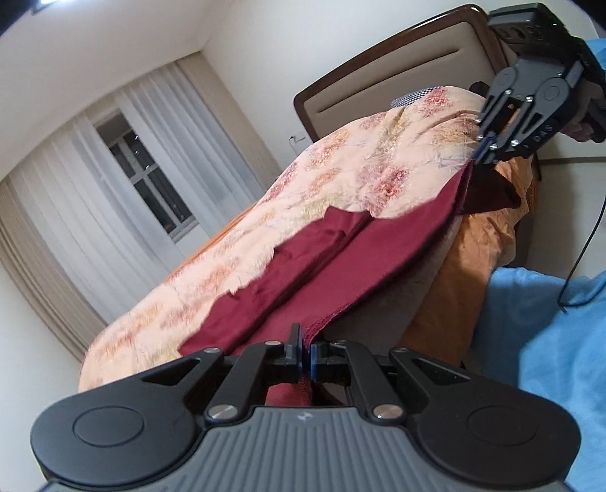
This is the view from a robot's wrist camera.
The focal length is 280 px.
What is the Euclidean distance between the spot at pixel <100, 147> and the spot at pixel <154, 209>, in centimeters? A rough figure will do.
115 centimeters
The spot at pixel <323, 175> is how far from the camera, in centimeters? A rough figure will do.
104 centimeters
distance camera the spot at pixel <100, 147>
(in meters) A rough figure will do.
2.13 meters
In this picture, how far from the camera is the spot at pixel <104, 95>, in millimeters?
1983 millimeters
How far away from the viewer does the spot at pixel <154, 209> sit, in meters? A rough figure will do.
3.14 meters
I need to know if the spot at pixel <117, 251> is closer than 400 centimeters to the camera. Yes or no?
yes
